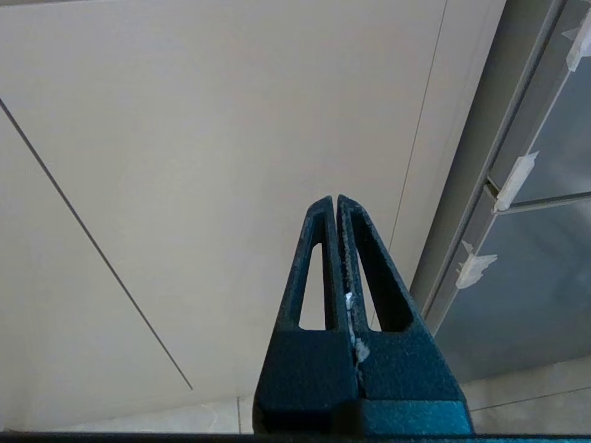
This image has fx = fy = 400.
Question: distance camera point (182, 248)
Don't use digits.
Answer: sixty centimetres

Question: So how far is point (23, 49) from point (259, 210)? Don't use digits.
Answer: thirty-one centimetres

Question: How far into the scene is point (259, 210), counting from the camera? Don't use digits.
Answer: fifty-six centimetres

Question: please estimate depth for point (82, 50)
Don't use digits.
Answer: thirty-seven centimetres

